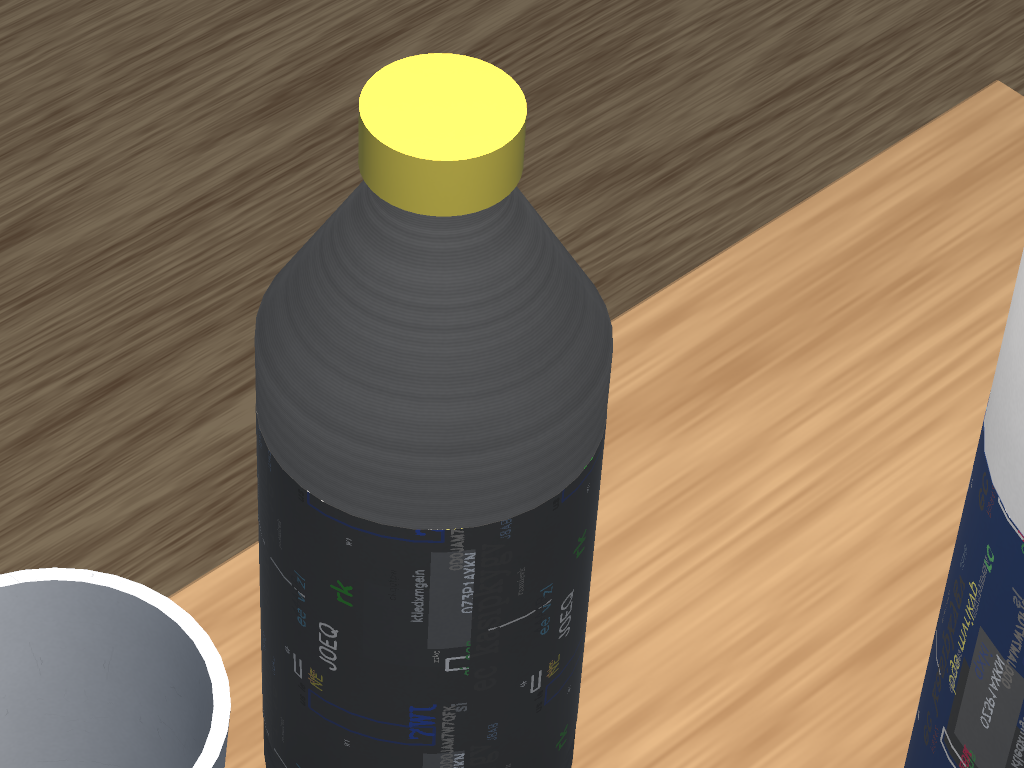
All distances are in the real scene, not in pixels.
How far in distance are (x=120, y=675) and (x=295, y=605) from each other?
4.9cm

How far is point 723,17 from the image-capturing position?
2.031 meters

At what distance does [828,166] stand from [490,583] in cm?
138.8

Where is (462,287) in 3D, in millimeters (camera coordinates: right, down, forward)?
(-9, -17, 528)

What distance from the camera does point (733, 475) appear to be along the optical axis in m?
0.715

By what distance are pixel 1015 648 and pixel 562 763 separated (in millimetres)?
149

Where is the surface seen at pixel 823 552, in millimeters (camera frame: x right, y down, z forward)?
(74, 40, 698)

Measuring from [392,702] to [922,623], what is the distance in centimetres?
15.5

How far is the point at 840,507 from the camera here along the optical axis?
70.9cm

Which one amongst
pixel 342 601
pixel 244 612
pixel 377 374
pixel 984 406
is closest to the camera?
pixel 377 374

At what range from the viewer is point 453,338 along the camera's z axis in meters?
0.530

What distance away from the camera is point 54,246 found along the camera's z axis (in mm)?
1834

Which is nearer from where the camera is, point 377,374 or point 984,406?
point 377,374

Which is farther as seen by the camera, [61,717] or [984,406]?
[984,406]

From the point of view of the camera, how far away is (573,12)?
2027 millimetres

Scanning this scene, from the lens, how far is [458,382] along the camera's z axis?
0.533 m

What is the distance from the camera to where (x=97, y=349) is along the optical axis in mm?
1771

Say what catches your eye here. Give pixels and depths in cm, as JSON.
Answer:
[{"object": "bottle", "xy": [429, 449], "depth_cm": 53.6}]
